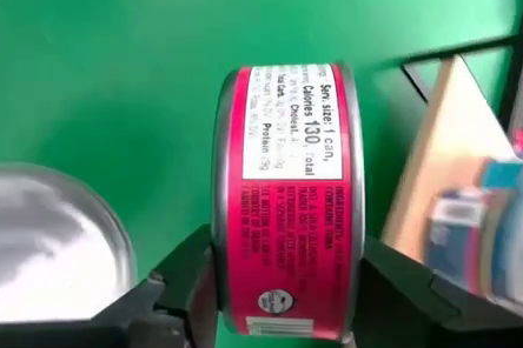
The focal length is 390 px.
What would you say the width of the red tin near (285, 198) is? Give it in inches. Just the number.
1.3

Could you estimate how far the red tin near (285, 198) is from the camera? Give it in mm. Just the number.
85

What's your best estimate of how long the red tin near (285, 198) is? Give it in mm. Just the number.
71

